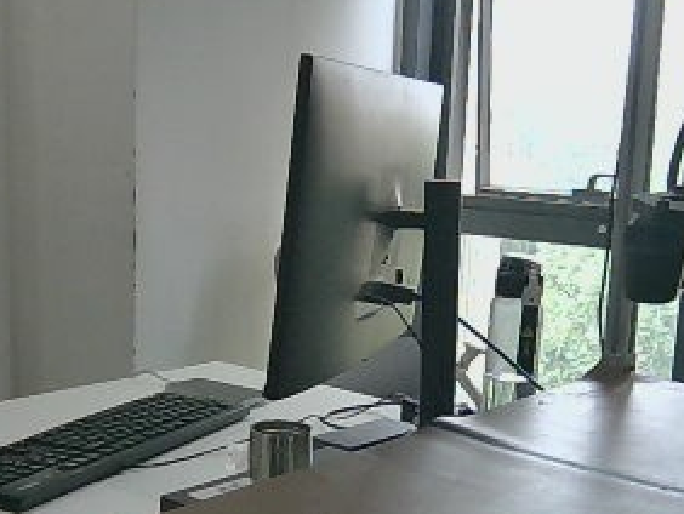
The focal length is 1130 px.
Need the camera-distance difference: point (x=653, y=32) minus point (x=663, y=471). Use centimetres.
~37.2 centimeters
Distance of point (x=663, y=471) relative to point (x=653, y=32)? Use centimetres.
~59.4 centimeters
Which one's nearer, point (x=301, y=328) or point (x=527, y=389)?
point (x=301, y=328)
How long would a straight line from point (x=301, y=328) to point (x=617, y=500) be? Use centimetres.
~34.8 centimeters
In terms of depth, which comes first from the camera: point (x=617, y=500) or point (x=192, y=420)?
point (x=617, y=500)
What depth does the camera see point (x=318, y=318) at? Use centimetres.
~112.9 centimeters
